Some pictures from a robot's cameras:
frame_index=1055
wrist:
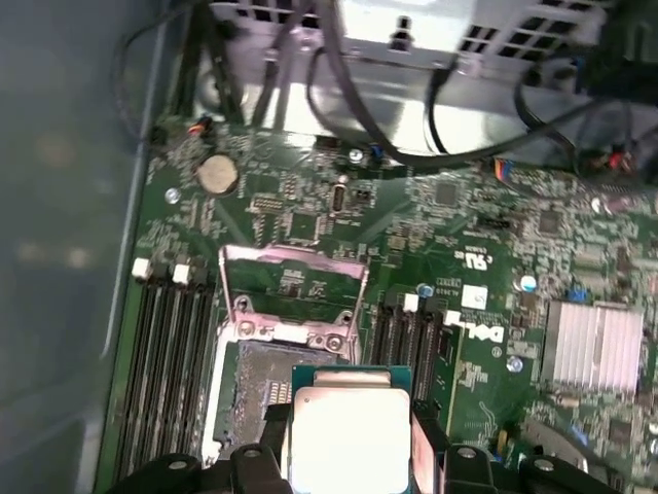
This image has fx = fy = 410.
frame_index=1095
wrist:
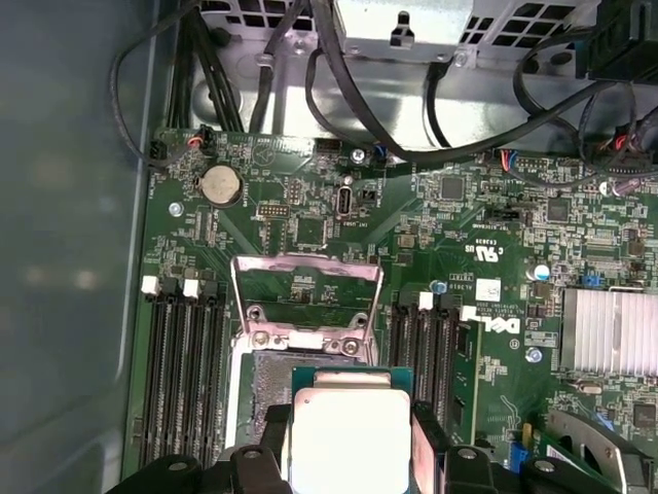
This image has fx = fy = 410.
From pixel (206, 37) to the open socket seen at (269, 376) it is 18.8 centimetres.
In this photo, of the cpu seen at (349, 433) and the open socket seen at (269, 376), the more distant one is the open socket.
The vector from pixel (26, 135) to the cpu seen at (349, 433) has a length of 14.8 centimetres.
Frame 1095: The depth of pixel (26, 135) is 13.1 centimetres.
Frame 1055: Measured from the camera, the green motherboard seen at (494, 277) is 22.0 centimetres away.
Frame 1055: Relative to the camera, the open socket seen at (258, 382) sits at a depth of 21.3 centimetres.
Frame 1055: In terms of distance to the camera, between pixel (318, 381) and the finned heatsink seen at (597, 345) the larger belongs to the finned heatsink seen at (597, 345).
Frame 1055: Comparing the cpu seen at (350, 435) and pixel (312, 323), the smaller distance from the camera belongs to the cpu seen at (350, 435).
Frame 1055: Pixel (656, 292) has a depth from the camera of 22.0 centimetres.
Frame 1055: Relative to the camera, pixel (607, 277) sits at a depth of 22.0 centimetres.
